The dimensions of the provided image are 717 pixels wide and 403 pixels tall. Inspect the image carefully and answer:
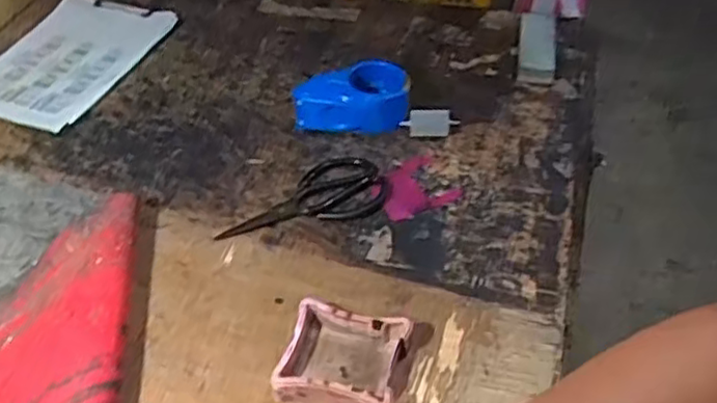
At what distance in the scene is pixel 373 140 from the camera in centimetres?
94.0

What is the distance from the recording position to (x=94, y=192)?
0.878 meters

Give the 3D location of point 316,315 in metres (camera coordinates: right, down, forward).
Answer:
(-0.044, 0.119, 0.736)

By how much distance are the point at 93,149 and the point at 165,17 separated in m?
0.291

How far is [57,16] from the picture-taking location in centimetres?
110.8

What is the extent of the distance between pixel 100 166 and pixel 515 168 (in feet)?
1.785

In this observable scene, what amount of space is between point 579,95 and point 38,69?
0.810 meters

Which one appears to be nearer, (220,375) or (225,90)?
(220,375)

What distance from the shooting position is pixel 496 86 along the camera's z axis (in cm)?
102.4

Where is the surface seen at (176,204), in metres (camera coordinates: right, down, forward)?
(-0.230, 0.003, 0.877)

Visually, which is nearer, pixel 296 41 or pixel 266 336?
pixel 266 336

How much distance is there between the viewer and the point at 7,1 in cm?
110.6

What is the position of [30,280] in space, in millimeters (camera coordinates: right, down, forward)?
(-367, 89, 768)

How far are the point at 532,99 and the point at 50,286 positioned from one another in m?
0.682

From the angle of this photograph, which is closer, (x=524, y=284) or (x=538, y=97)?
(x=524, y=284)

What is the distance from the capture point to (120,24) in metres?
1.116

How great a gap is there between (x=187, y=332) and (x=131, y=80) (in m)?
0.460

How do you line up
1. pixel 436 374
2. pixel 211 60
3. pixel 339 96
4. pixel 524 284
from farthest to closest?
pixel 211 60 → pixel 339 96 → pixel 524 284 → pixel 436 374

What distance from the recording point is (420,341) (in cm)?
71.6

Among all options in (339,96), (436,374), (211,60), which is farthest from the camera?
(211,60)

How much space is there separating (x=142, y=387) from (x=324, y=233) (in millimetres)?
269

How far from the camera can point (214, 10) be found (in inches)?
46.87

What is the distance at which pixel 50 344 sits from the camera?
696 millimetres
